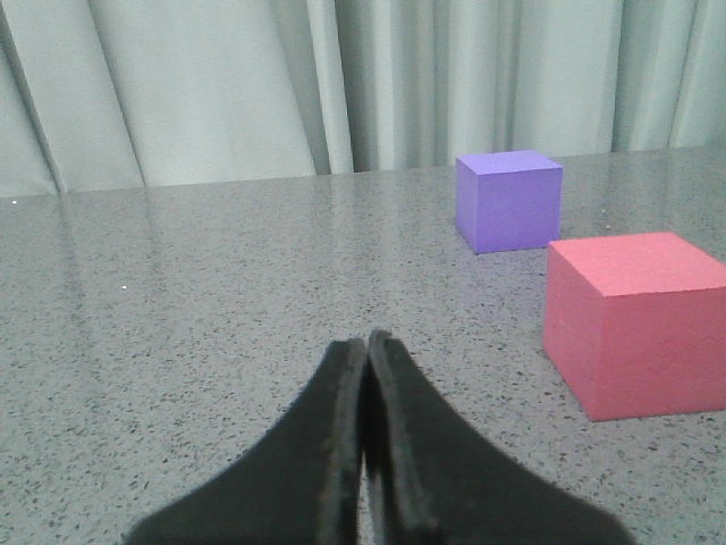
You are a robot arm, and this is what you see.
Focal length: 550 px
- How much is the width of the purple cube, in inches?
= 3.1
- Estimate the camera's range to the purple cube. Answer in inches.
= 15.3
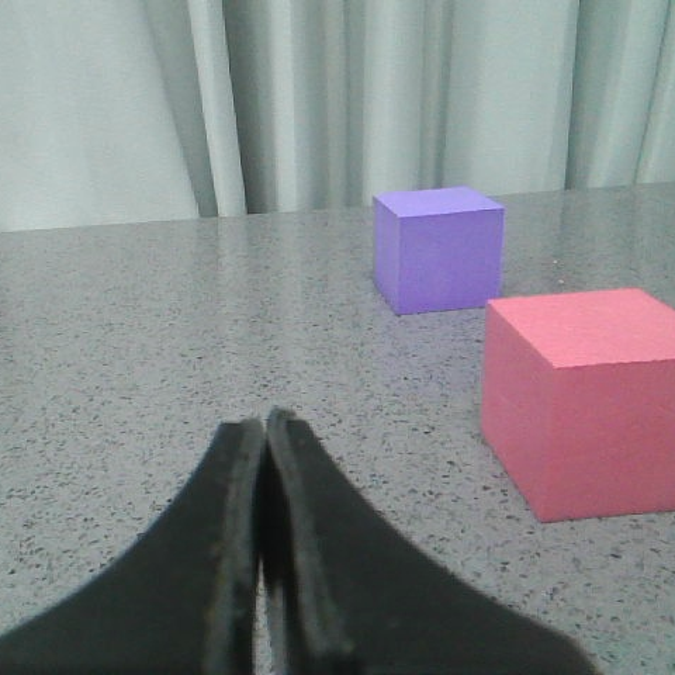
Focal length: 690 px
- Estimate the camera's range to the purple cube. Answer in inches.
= 15.3
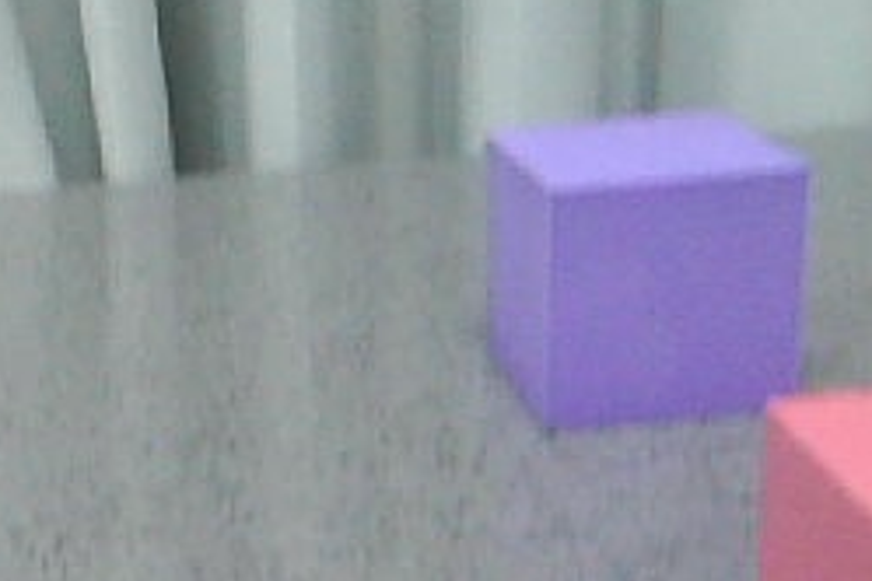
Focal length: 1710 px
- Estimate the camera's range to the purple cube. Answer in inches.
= 15.7
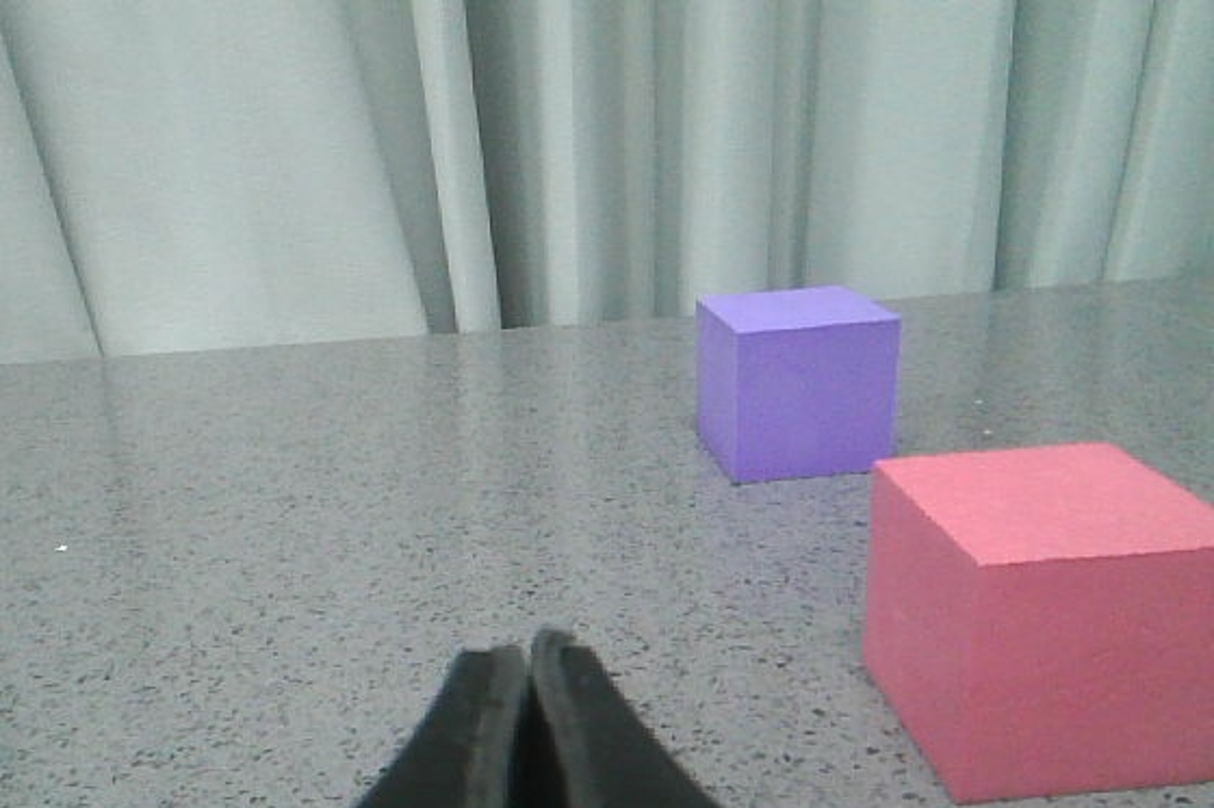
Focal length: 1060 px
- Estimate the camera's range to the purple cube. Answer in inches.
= 15.3
